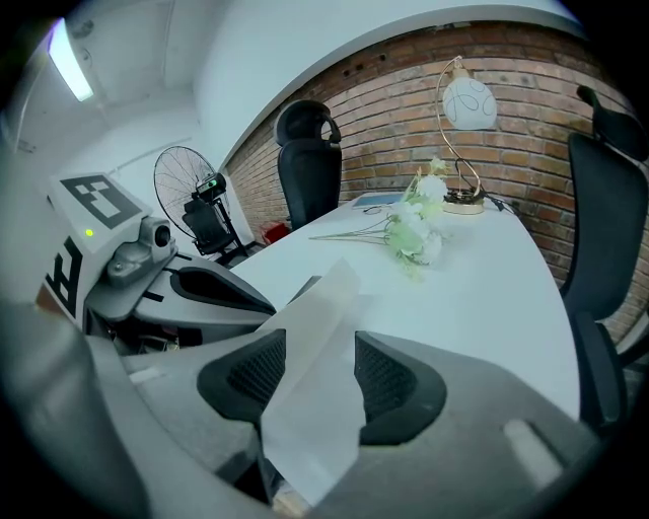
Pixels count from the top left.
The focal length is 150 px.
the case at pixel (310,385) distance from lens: 119mm
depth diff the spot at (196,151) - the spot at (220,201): 737mm
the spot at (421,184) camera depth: 203mm
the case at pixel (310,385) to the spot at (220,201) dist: 1295mm
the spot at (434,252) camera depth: 192mm
